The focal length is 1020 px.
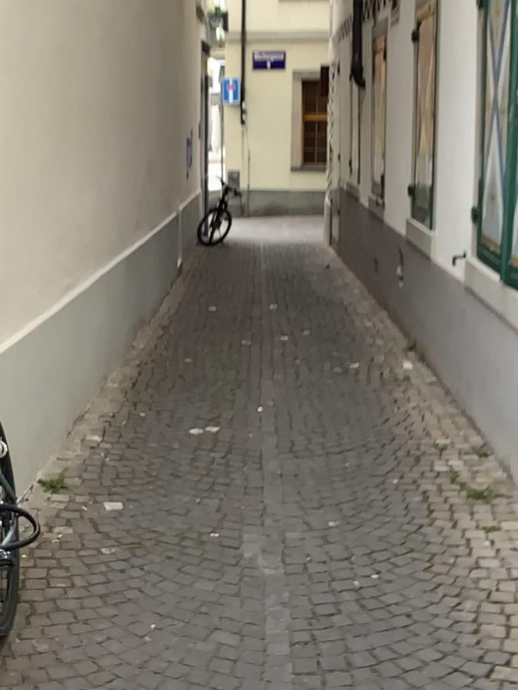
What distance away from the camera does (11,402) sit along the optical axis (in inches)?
163

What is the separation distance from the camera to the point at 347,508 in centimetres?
425

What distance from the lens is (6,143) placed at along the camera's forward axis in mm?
3917

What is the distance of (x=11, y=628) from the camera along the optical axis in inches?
119

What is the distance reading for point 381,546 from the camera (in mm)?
3857

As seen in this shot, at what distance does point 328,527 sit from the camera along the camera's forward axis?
4057mm

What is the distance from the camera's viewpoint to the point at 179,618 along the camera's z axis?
128 inches

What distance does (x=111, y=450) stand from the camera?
4.91 meters

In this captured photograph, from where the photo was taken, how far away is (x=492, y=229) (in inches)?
191
